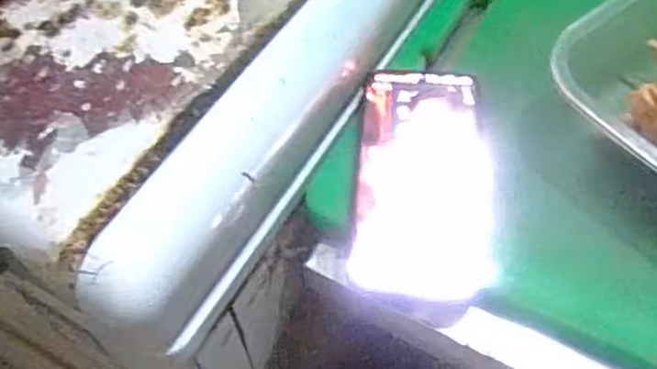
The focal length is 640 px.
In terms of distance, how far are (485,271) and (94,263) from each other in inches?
8.61

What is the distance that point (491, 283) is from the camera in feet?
1.225

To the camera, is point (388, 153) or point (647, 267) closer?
point (647, 267)

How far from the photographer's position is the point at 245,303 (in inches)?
16.19

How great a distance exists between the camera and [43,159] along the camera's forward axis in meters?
0.337

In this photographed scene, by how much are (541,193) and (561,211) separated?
0.016m

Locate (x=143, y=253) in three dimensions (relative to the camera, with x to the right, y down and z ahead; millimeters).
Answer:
(-90, 34, 309)

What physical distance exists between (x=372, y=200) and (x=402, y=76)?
9.2cm

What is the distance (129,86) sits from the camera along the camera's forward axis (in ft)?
1.192

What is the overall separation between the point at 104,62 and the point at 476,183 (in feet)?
0.776

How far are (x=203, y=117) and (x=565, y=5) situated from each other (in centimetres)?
31.3

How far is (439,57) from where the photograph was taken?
478 millimetres

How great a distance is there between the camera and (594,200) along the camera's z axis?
38.9 cm

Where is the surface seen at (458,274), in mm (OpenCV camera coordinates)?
(78, 54, 380)

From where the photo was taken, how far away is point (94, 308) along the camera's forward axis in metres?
0.301

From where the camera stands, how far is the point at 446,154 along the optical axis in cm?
40.4

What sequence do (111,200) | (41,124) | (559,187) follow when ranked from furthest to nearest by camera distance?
(559,187) > (41,124) > (111,200)

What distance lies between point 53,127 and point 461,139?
24.2 cm

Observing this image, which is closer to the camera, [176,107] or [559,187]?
[176,107]

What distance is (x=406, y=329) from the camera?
389 mm

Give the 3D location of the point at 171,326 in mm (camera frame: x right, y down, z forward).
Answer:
(-83, 74, 333)

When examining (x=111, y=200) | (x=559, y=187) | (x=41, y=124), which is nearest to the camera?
(x=111, y=200)

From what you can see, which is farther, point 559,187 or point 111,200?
point 559,187
